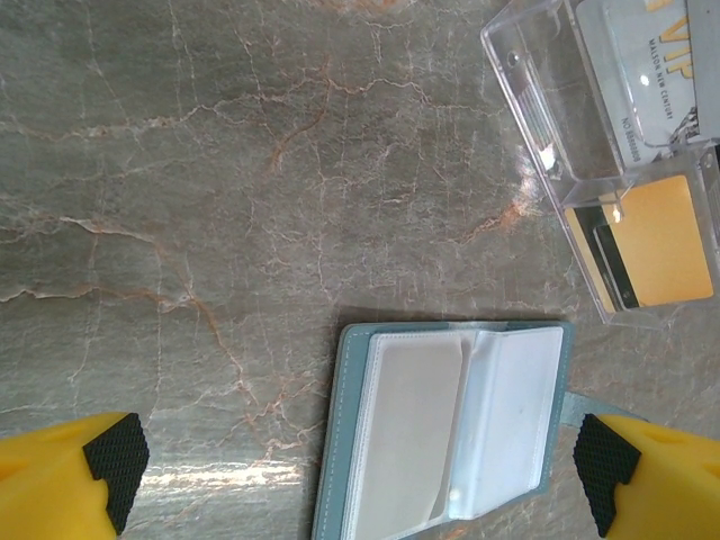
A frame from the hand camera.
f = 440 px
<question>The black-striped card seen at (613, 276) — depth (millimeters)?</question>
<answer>256</answer>
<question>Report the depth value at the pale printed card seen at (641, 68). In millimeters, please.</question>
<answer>188</answer>
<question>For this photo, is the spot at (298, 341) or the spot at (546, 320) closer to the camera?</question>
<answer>spot at (298, 341)</answer>
